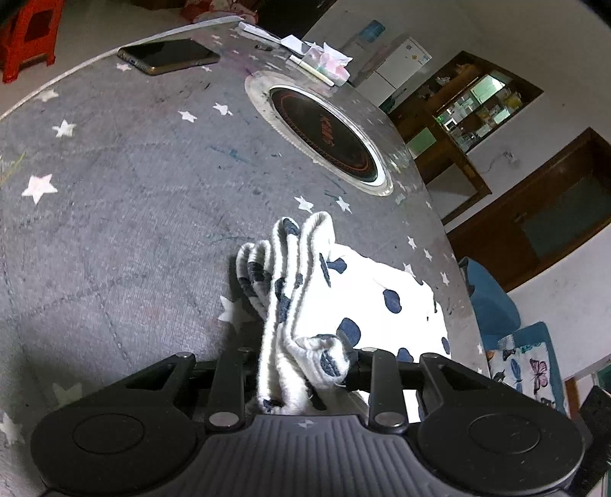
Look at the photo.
The camera is separated from pixel [458, 154] by 1.95 metres.
Pixel [540, 227] appears at a camera distance of 1.78 metres.
In camera coordinates, pixel [434, 184] has a depth of 2.90 metres.
When pixel [531, 130] and pixel [135, 289] are compared by distance to the camera, the closer is pixel [135, 289].
